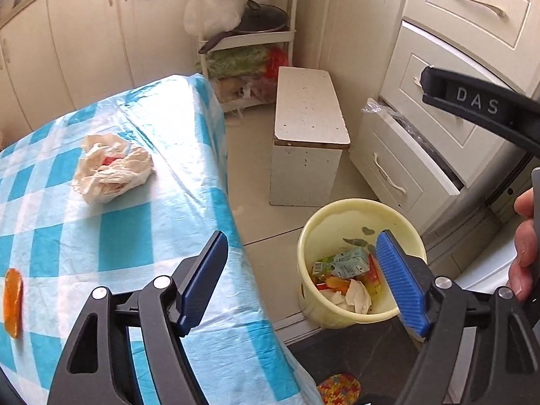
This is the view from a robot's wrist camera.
Would a ruler show the white wooden stool @ column 312, row 137 as wider than 0.1 metres?
A. No
B. Yes

B

What depth does the camera see the pale yellow trash bin @ column 352, row 218 at?
A. 0.724 metres
B. 0.171 metres
C. 0.447 metres
D. 0.276 metres

C

Depth estimate for the white wooden stool @ column 312, row 137, please.
A. 0.514 metres
B. 0.875 metres

A

